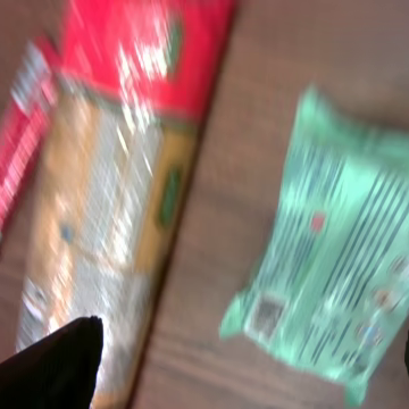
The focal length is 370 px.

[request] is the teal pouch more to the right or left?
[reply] right
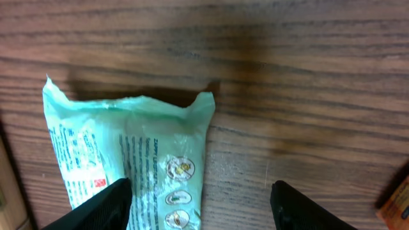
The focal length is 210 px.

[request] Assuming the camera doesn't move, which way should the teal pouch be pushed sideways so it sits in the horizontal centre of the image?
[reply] right
